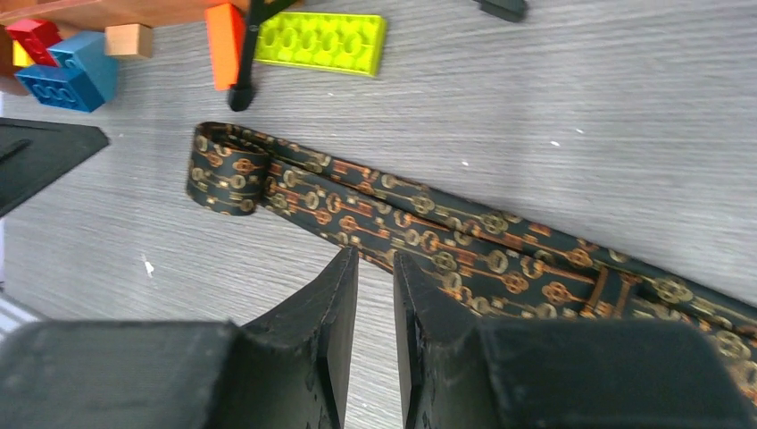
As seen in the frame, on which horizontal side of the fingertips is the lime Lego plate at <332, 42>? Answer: left
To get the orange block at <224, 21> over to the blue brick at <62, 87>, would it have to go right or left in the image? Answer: left
